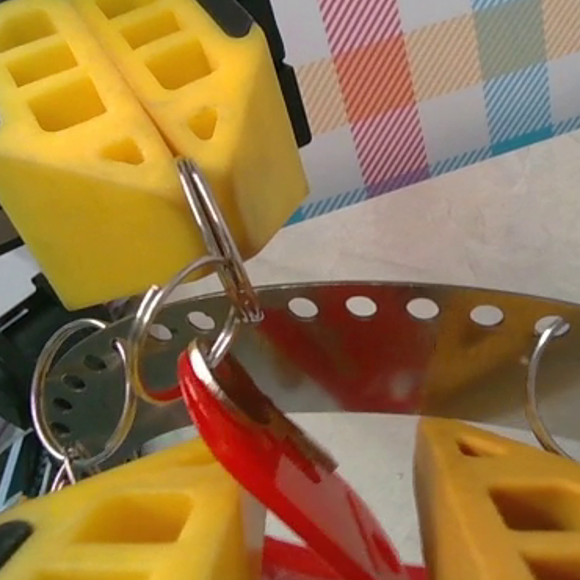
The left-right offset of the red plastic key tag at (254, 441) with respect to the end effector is 11 millimetres to the left.
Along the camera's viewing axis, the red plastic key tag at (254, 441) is 75 millimetres out.
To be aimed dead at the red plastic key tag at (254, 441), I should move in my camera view up.
